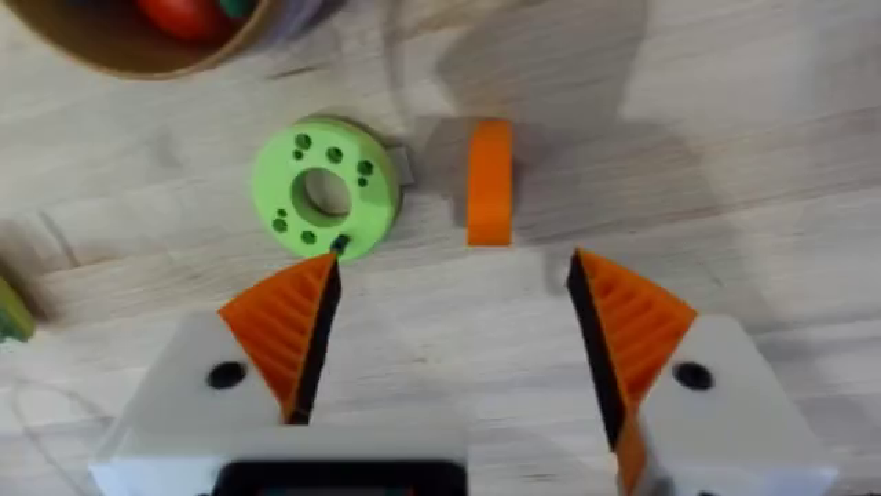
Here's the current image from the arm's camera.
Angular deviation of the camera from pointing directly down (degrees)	26
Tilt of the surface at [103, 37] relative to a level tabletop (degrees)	82
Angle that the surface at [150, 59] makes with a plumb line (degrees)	8
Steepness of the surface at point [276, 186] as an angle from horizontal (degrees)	4
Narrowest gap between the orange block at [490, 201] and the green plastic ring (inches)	2.0
